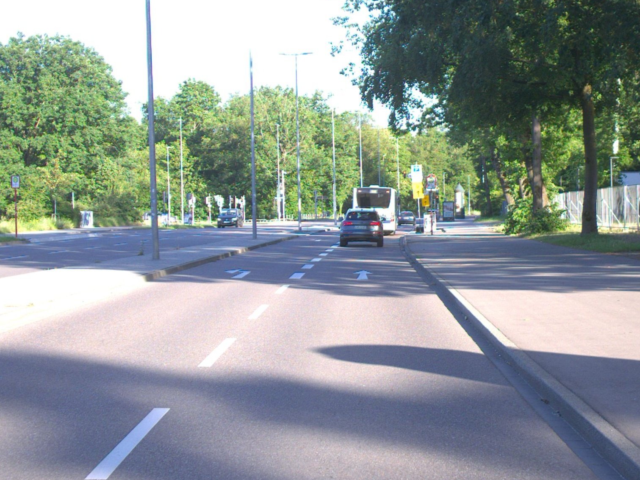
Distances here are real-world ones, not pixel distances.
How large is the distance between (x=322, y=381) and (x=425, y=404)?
1.81 m

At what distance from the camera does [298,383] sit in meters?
12.9

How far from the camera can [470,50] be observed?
152ft

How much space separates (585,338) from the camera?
15622 millimetres

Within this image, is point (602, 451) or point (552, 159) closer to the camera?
point (602, 451)

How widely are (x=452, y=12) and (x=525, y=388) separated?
31.0 metres

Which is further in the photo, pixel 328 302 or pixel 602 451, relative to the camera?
pixel 328 302

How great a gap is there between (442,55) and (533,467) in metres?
41.2

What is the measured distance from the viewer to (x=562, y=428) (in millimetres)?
10371

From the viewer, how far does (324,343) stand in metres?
16.7

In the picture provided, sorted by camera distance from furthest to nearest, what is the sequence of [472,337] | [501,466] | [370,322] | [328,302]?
[328,302] → [370,322] → [472,337] → [501,466]

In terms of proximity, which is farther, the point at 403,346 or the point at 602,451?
the point at 403,346

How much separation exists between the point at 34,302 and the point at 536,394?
35.3 feet

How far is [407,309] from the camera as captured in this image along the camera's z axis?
866 inches

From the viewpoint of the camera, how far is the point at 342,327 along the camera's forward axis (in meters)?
18.6

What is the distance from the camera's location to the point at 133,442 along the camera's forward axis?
9.61 meters

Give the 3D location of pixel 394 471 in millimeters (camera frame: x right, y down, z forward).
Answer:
(444, 1363, 8600)

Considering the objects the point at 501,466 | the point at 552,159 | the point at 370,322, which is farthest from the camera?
the point at 552,159

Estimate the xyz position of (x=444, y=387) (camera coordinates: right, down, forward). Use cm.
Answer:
(109, 128, 1265)

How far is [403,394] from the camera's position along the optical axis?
12160 mm

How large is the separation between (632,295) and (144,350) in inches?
353

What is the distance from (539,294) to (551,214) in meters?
38.9

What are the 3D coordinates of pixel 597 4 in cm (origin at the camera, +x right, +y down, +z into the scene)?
(757, -638, 3941)
